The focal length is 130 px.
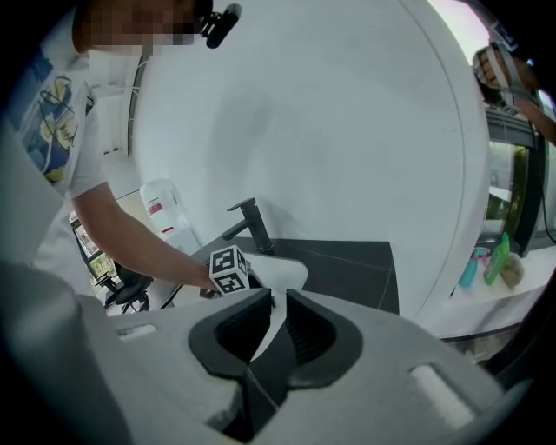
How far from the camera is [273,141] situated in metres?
0.353

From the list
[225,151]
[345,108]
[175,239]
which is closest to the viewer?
[345,108]

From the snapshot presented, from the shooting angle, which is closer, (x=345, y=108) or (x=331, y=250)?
(x=345, y=108)

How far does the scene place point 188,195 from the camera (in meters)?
0.764

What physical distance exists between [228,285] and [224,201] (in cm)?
43.3

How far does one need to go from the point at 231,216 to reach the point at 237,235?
0.108 meters

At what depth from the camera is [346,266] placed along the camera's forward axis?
0.279 m

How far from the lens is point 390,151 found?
0.731 feet

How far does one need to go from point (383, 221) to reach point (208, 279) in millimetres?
458

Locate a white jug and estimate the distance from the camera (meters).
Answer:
[162,206], 0.805 meters

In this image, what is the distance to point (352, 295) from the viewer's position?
21.0cm

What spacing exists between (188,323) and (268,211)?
1.451 feet

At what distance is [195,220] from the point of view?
2.830ft

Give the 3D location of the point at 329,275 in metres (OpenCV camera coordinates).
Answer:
(0.115, 0.119, 0.276)

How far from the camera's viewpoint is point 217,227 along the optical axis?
0.726 m

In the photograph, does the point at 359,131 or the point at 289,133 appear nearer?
the point at 359,131

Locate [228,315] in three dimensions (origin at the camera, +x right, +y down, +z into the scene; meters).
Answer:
(-0.028, 0.051, 0.060)

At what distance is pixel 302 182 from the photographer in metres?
0.367
